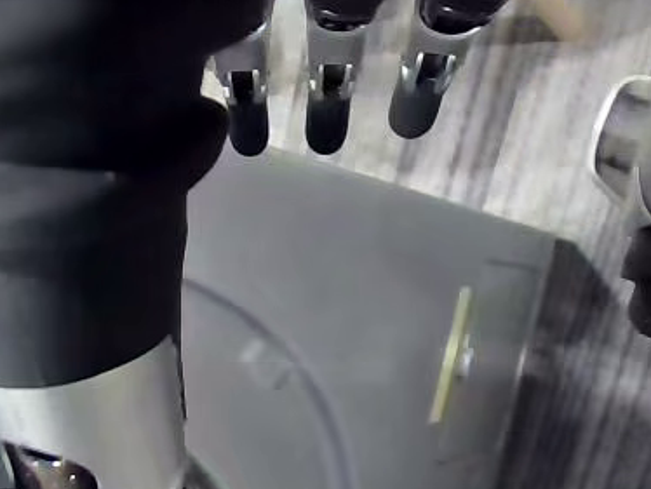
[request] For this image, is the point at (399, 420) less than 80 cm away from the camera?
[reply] Yes.
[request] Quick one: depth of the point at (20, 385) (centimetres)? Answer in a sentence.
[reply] The estimated depth of the point at (20, 385) from the camera is 6 cm.
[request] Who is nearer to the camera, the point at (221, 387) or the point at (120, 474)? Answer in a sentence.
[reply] Between the point at (120, 474) and the point at (221, 387), the nearer to the camera turns out to be the point at (120, 474).
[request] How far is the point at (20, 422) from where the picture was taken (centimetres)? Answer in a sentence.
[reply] Measured from the camera, the point at (20, 422) is 6 cm away.
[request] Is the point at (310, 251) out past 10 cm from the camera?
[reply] Yes.
